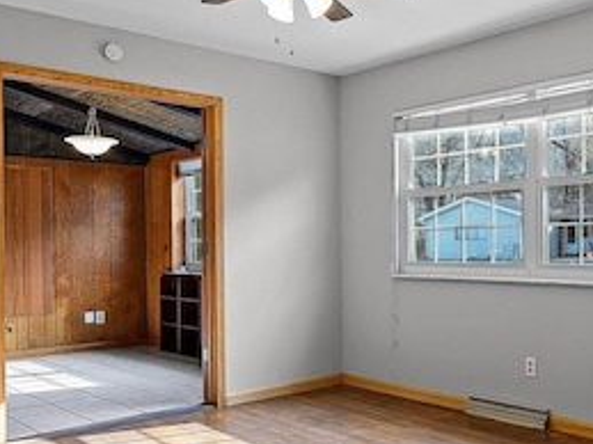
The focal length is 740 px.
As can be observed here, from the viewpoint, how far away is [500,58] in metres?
4.65

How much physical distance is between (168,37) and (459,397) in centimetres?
305

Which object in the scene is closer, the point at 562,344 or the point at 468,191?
the point at 562,344

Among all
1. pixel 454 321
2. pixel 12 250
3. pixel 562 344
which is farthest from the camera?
pixel 12 250

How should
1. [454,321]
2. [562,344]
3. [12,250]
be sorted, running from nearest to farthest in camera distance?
[562,344] < [454,321] < [12,250]

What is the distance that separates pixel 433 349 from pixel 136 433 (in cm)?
198

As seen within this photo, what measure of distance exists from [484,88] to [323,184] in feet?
5.32

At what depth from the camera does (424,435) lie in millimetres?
4225

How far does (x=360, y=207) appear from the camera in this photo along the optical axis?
5.78 meters

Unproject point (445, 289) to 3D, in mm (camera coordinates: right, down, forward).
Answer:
(1036, 469, 5028)

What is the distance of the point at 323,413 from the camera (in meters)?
4.95

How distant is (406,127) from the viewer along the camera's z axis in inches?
212

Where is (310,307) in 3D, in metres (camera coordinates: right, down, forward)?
(0.13, 0.67, 5.77)

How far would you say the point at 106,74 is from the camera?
4994 millimetres

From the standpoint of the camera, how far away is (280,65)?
573cm

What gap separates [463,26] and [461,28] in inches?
1.9

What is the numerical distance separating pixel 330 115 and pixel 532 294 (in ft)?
7.64

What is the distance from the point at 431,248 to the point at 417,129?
0.86 metres

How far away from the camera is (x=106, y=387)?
6.33 meters

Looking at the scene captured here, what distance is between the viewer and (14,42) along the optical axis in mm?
4704

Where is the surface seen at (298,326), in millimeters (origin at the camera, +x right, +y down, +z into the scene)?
(41, 796, 5702)

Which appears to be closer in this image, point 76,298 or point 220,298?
point 220,298

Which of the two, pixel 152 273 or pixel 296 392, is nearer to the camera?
pixel 296 392
